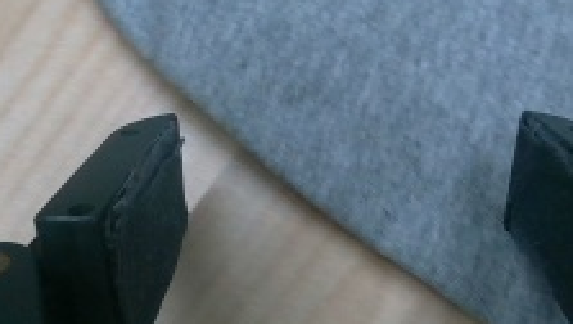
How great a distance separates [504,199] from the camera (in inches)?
3.85

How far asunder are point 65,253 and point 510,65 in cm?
10.3

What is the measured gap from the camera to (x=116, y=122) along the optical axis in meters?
0.121

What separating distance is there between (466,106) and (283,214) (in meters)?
0.048

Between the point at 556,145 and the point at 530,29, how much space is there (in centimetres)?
5.9

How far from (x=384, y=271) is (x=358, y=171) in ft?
0.070

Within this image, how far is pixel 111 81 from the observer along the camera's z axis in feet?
0.410

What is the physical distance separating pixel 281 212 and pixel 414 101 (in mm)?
39

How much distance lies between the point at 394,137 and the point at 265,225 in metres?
0.033

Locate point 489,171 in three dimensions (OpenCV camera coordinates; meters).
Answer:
(0.040, 0.002, 0.109)

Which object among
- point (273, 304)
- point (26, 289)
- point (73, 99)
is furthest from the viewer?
point (73, 99)

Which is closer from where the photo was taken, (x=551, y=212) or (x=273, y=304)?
(x=551, y=212)

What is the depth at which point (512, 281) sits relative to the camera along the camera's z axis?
10.0cm

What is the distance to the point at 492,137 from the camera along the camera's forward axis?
0.118 metres

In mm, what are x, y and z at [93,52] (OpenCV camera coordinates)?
(-44, -25, 128)

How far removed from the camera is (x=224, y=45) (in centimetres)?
12.7

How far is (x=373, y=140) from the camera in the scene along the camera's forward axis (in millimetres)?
118

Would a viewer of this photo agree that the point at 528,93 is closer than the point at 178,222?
No

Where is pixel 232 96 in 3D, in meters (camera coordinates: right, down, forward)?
(-0.012, -0.014, 0.122)

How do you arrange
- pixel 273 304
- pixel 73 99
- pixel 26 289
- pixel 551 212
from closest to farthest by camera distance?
pixel 26 289 < pixel 551 212 < pixel 273 304 < pixel 73 99

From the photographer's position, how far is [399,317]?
0.101 metres

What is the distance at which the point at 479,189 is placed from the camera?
4.20 inches
